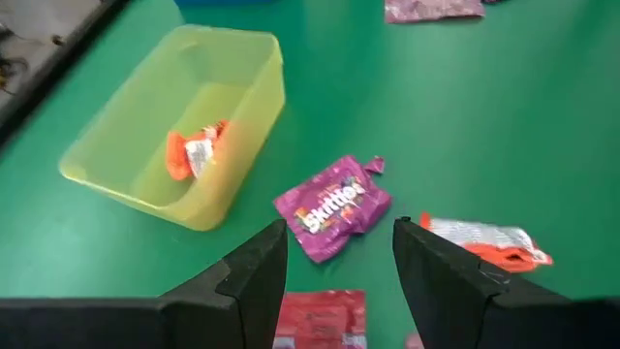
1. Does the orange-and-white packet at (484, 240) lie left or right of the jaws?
right
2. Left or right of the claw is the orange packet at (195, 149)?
left
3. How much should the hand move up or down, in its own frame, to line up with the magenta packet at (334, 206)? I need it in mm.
down 51 mm
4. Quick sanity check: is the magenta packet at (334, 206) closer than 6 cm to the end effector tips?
no
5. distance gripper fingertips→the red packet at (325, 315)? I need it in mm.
132 mm
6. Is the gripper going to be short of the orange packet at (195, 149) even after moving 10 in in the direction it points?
no
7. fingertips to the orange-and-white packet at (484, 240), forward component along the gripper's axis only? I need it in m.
0.089 m
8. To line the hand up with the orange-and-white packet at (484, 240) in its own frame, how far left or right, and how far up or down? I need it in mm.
right 107 mm and down 58 mm
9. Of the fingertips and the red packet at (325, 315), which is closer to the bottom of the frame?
the red packet at (325, 315)
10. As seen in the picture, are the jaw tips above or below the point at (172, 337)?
above
